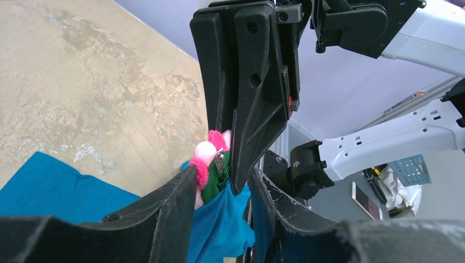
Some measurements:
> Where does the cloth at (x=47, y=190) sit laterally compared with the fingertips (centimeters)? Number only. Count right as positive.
-21.9
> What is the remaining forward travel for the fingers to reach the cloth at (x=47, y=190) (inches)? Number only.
2.2
